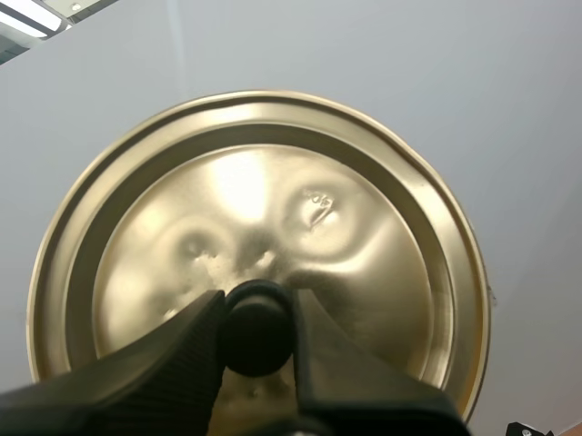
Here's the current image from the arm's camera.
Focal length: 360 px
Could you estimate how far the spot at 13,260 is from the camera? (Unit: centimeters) About 42.5 centimeters
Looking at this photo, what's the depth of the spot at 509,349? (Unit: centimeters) About 49.3 centimeters
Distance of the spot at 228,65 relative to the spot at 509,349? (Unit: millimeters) About 526 millimeters
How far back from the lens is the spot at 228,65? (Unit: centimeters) About 39.6 centimeters
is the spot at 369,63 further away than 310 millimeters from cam Yes
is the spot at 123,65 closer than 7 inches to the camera No
